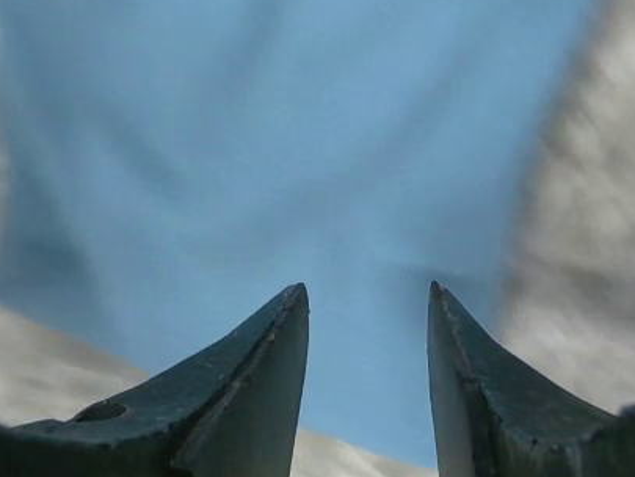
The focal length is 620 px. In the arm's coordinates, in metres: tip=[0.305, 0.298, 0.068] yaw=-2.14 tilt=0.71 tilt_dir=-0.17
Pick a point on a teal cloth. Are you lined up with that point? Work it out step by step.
Teal cloth: pixel (278, 68)
Where the gripper would land if lowered vertically: (421, 250)
Gap right in the image ≈ -0.046 m
Gap up in the image ≈ 0.056 m
Image right, in the arm's axes = (cos(yaw), sin(yaw)) = (cos(-2.14), sin(-2.14)) = (-0.539, -0.842)
Image up, in the arm's axes = (-sin(yaw), cos(yaw)) = (0.842, -0.539)
Move = gap right × image right + gap up × image up = -0.046 × (-0.539, -0.842) + 0.056 × (0.842, -0.539) = (0.072, 0.009) m
Target = tip + move = (0.305, 0.298) + (0.072, 0.009) = (0.377, 0.307) m
Distance to move = √(0.072² + 0.009²) = 0.073 m
Lined up (within 0.02 m)? 0.073 ≥ 0.02, so no
